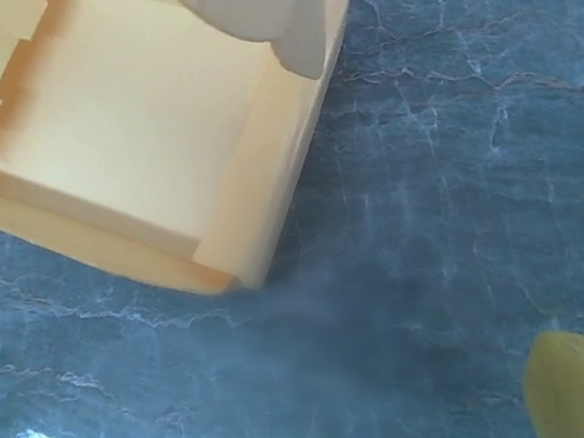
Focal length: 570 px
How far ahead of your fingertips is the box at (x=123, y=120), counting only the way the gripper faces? 0.144 metres
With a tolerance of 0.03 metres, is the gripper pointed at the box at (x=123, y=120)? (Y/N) N
